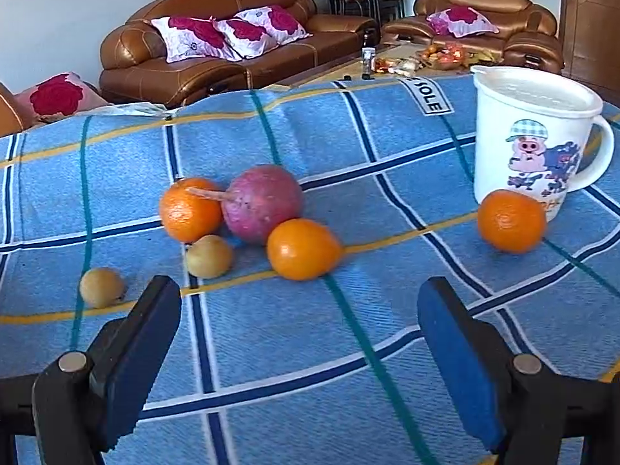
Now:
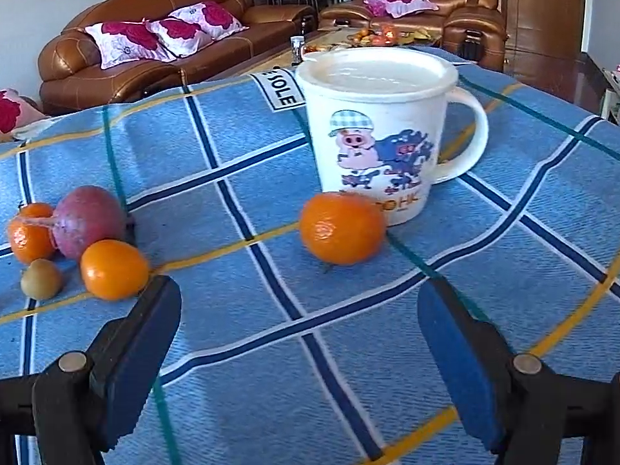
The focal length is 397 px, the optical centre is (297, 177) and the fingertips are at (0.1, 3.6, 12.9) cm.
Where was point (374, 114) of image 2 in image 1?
[551, 125]
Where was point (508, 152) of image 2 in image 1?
out of view
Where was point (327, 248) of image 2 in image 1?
[509, 236]
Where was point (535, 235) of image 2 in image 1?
out of view
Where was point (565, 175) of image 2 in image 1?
out of view
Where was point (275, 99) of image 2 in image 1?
[424, 104]
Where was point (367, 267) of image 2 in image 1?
[527, 257]
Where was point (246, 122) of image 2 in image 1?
[402, 122]
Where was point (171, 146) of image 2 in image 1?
[331, 136]
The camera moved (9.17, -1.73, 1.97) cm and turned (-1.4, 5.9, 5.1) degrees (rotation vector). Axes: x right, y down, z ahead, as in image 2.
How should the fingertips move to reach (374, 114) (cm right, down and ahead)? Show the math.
Same point in image 1: (551, 125)
Lens distortion: too large to triangulate
Estimated depth ≈ 20.3 cm
Right of the camera ≈ 4.1 cm
Down from the camera ≈ -3.3 cm
Offset = (right, down, depth) - fingertips = (4.1, -3.3, 20.3) - (0.1, 3.6, 12.9) = (4.0, -6.9, 7.4) cm
Is that point where the fingertips would close? no
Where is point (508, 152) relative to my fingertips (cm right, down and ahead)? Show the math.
Same point in image 1: out of view, so can't triangulate
Estimated depth ≈ 24.9 cm
Right of the camera ≈ 14.7 cm
Down from the camera ≈ -1.7 cm
Offset = (right, down, depth) - fingertips = (14.7, -1.7, 24.9) - (0.1, 3.6, 12.9) = (14.6, -5.3, 12.0) cm
Is that point where the fingertips would close? no
